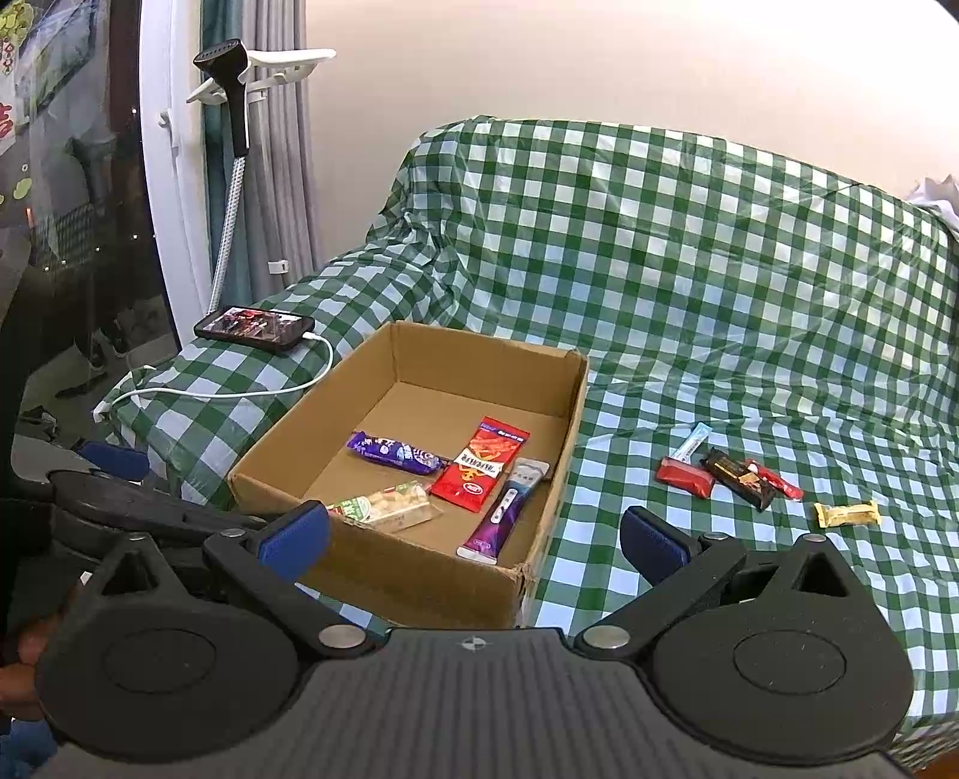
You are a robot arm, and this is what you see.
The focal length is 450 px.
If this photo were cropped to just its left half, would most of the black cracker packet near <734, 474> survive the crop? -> no
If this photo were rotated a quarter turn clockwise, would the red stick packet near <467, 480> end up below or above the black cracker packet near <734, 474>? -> above
